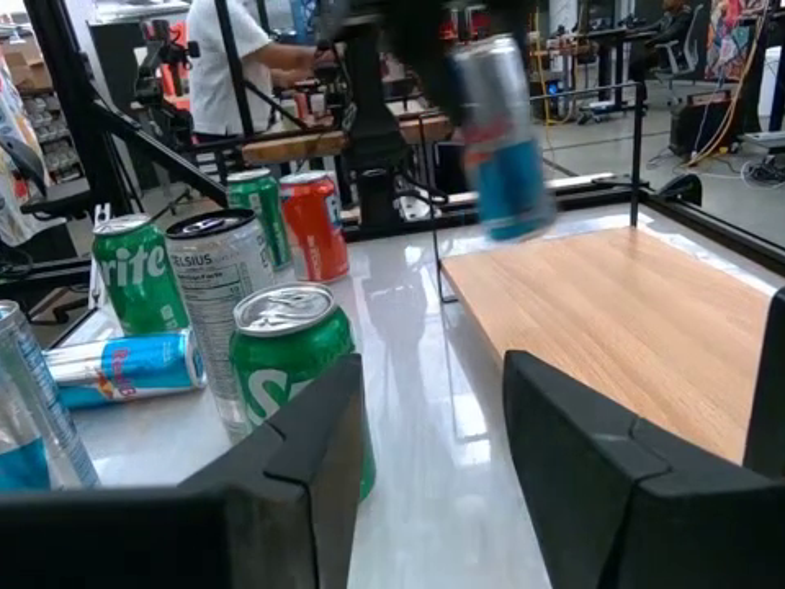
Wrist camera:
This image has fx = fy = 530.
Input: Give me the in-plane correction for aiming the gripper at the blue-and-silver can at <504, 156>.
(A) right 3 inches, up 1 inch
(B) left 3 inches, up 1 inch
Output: A
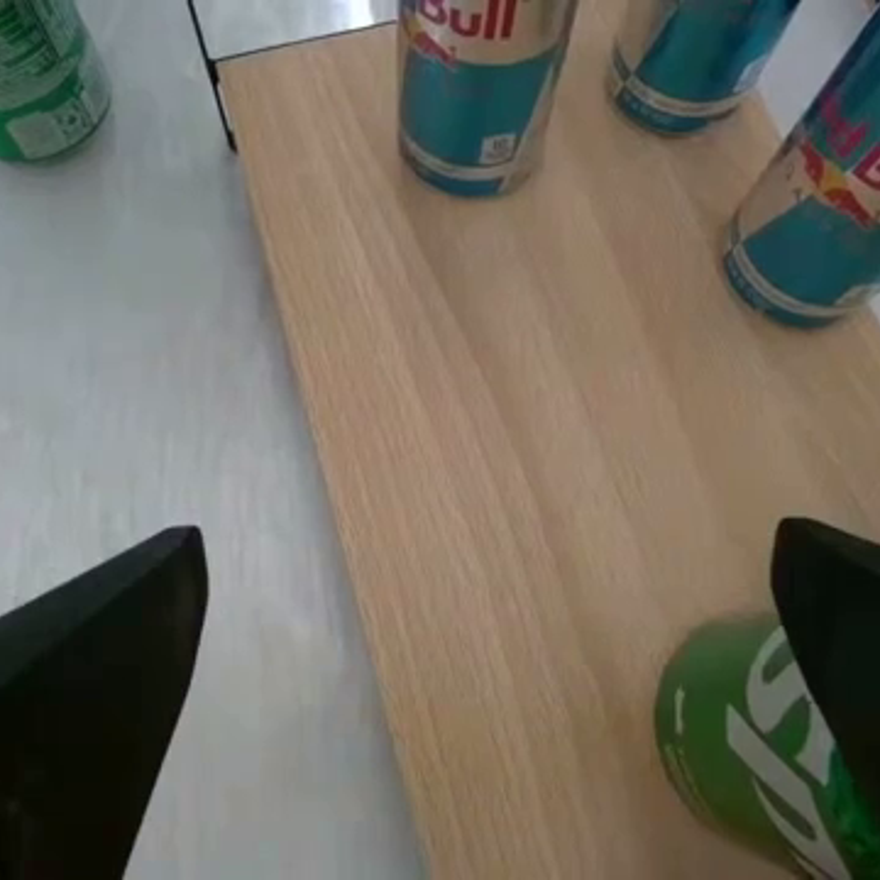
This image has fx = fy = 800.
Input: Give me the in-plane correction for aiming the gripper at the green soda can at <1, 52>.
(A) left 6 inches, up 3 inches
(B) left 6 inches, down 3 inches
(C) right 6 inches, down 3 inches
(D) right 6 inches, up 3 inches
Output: A
